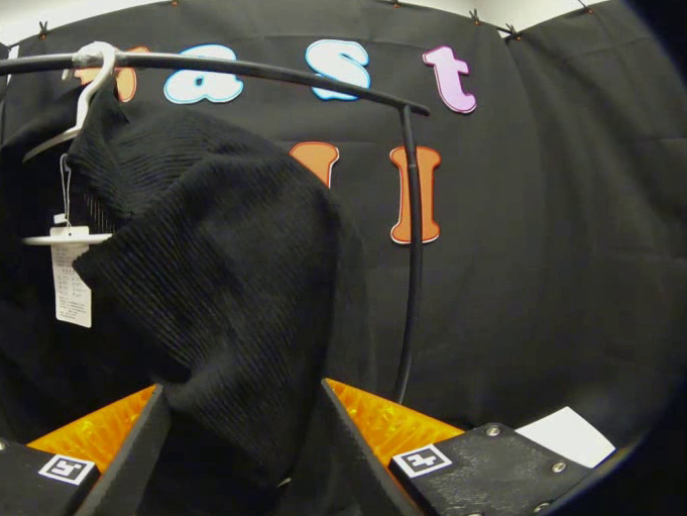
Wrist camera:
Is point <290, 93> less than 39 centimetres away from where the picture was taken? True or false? False.
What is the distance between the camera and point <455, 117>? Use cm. Point <455, 117> sits about 98.3 centimetres away.
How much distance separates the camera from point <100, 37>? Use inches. About 25.9 inches.
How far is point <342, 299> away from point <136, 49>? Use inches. Straight line: 46.8 inches.
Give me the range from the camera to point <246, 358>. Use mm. 169 millimetres.
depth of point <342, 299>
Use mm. Its depth is about 198 millimetres.
